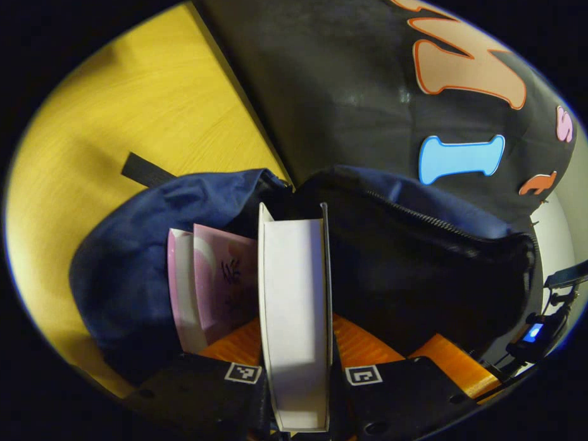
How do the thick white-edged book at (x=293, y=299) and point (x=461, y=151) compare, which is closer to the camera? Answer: The thick white-edged book at (x=293, y=299)
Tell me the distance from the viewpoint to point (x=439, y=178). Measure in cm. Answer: Approx. 40 centimetres
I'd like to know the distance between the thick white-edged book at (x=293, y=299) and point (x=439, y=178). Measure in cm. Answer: Approx. 50 centimetres
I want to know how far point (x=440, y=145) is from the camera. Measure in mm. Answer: Approx. 323 millimetres
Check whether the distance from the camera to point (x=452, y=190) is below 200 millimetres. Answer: No
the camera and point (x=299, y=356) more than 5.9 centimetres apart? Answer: Yes
